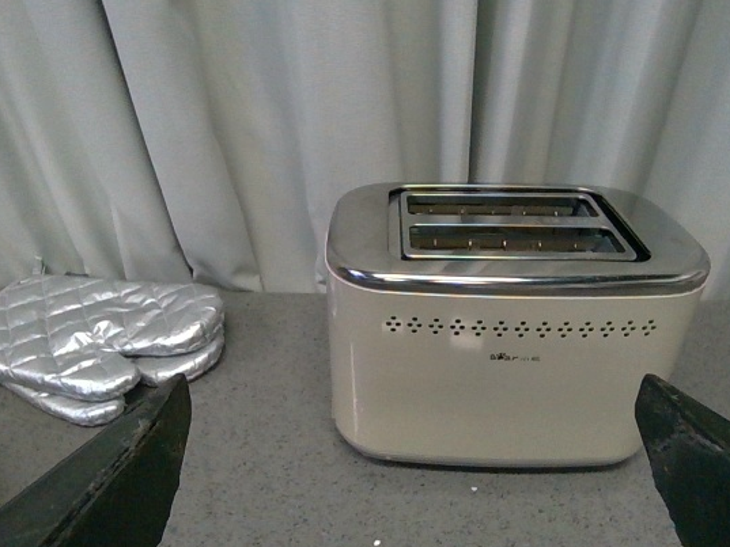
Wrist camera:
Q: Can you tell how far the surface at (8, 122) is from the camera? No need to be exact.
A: Approximately 0.56 m.
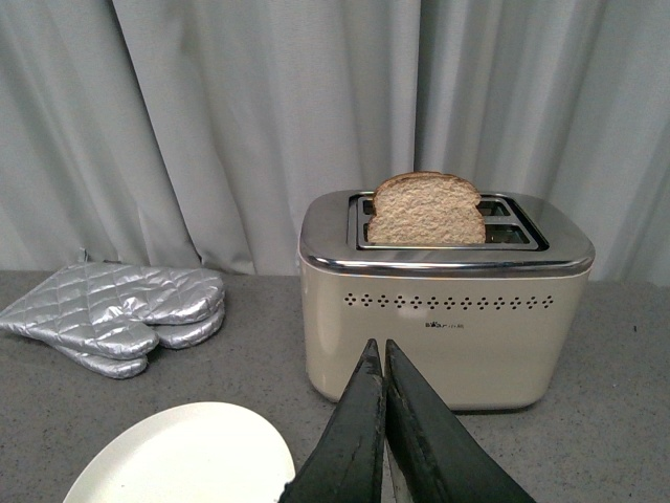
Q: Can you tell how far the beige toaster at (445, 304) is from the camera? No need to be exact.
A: Approximately 0.34 m.
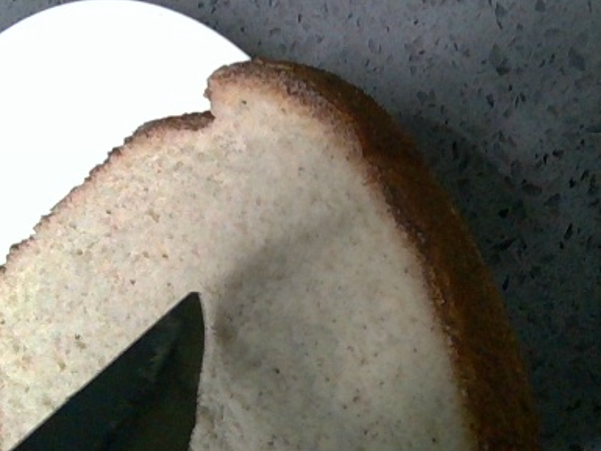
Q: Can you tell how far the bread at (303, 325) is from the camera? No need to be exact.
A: Approximately 0.09 m.
